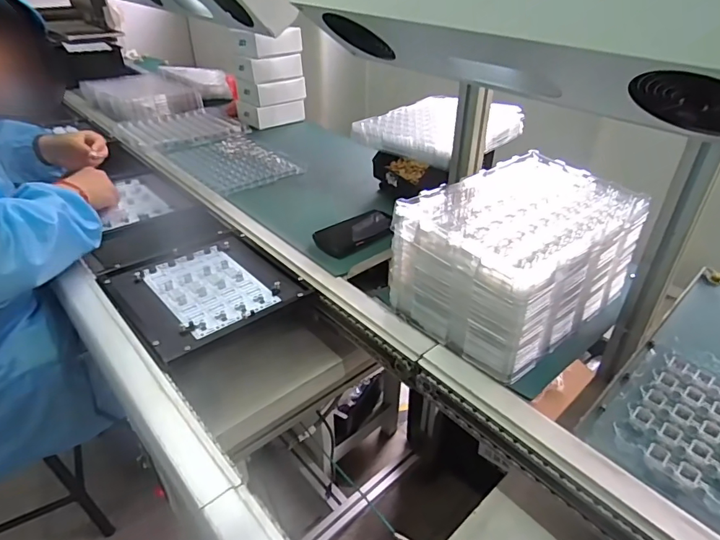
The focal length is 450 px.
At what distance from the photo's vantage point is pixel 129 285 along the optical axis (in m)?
0.733

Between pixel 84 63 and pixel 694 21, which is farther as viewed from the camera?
pixel 84 63

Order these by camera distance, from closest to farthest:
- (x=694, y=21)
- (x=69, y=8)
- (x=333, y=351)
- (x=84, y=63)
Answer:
1. (x=694, y=21)
2. (x=333, y=351)
3. (x=84, y=63)
4. (x=69, y=8)

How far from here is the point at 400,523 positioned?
1.132 metres

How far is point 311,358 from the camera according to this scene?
75.0 cm

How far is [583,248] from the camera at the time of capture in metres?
0.550

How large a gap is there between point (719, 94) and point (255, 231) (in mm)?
711

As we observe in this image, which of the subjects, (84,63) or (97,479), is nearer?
(97,479)

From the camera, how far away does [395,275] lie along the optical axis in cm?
65.4

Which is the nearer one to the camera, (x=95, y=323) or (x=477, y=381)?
(x=477, y=381)

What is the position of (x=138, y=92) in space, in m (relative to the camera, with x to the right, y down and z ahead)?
(-0.673, -0.544, 1.467)

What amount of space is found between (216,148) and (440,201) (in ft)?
2.487

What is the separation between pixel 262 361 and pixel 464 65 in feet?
1.732

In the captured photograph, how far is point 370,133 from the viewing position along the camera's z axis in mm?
888

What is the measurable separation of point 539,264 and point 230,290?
1.496 ft

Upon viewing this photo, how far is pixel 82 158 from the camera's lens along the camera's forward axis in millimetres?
959

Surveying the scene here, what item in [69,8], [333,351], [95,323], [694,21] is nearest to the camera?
[694,21]

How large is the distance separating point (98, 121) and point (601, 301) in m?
1.423

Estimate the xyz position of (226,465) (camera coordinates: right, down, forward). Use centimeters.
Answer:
(-13.2, 19.6, 47.0)

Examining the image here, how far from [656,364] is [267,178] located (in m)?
0.840

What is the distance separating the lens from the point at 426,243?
1.885ft

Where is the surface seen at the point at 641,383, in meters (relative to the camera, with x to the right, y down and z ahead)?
(0.337, 0.136, 0.514)

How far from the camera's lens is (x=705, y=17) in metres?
0.445
